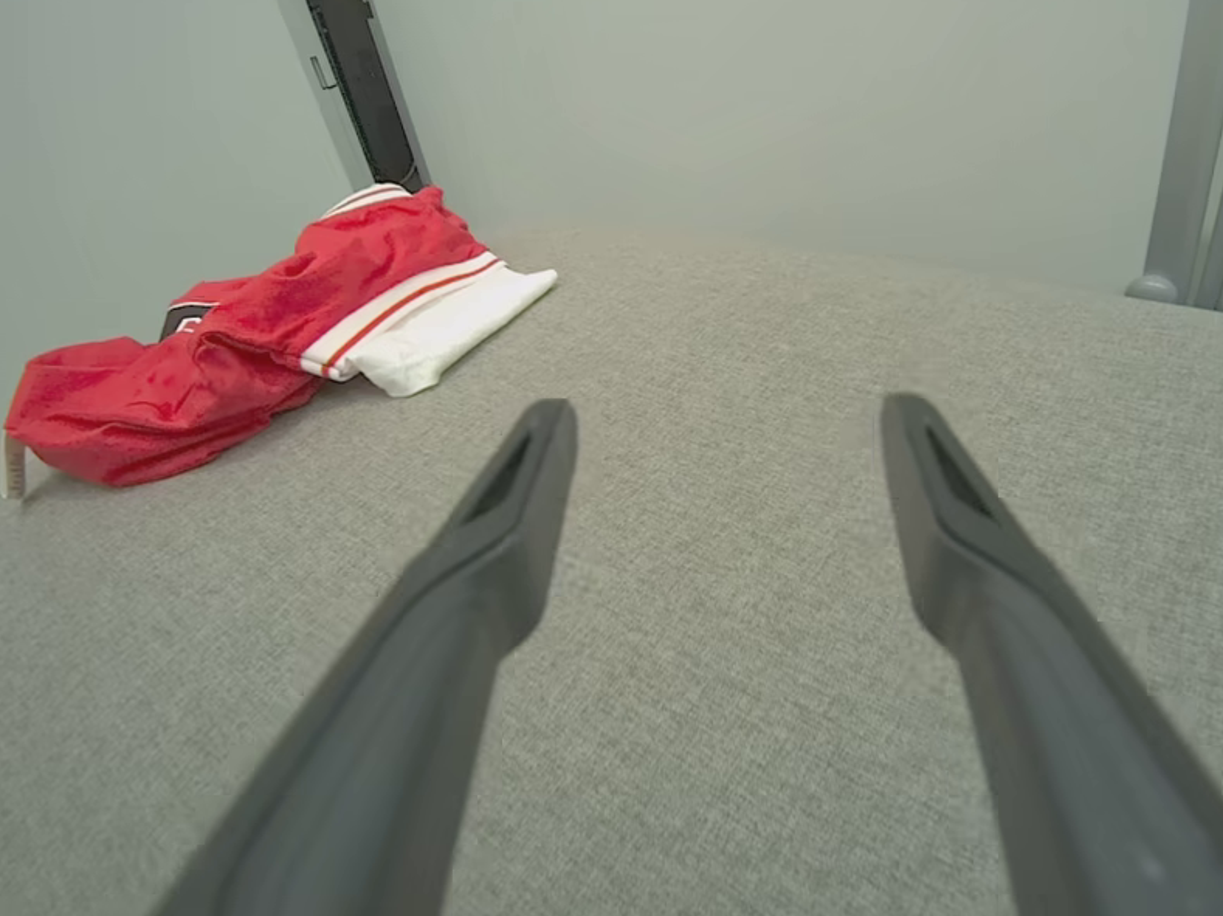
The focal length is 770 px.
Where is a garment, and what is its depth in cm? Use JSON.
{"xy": [386, 296], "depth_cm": 41.2}
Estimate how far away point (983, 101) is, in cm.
63.9
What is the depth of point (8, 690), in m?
0.263
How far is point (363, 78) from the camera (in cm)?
112.1
